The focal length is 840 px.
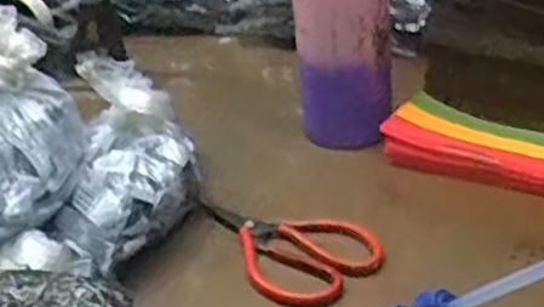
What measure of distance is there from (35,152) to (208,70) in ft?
1.866

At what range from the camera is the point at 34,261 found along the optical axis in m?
0.619

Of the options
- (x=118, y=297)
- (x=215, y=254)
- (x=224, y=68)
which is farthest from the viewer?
(x=224, y=68)

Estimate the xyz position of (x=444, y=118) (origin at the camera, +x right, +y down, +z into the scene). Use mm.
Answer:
(170, -35, 819)

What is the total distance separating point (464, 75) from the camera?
2.792ft

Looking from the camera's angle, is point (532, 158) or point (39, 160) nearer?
point (39, 160)

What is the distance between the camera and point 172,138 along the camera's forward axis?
0.724 metres

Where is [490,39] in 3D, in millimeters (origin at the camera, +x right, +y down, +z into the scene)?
(210, -109, 792)

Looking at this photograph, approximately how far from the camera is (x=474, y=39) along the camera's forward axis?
808 millimetres

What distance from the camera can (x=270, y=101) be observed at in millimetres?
1127

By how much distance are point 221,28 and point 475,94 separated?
1.427 feet

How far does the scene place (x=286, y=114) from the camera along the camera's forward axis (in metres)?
1.052

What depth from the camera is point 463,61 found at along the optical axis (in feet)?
2.745

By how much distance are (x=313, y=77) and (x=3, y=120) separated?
305 mm

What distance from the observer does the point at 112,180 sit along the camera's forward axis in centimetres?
66.6

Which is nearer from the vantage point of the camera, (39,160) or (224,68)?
(39,160)

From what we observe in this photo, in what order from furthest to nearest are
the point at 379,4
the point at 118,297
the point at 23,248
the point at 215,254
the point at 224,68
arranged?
the point at 224,68, the point at 379,4, the point at 215,254, the point at 23,248, the point at 118,297

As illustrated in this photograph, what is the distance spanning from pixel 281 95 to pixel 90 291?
2.276ft

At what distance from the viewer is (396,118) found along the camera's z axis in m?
0.797

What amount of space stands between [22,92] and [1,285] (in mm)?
251

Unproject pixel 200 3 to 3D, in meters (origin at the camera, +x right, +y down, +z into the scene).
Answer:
(-0.100, -0.211, 1.174)

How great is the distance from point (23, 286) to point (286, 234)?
28.7 centimetres
